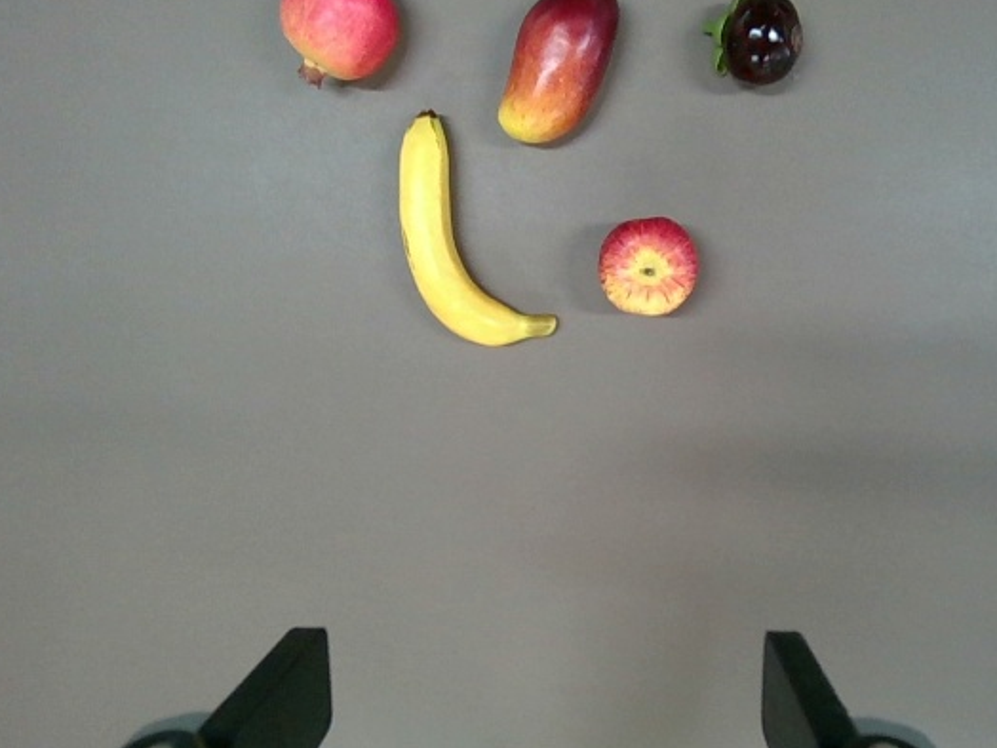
Seen from the reverse side of a transparent slide of this photo, which side of the apple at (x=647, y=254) is the banana on: left or right?
=> right
After rotating the frame by 180°, which direction from the banana, right or left, would you look to find the apple?
=> left
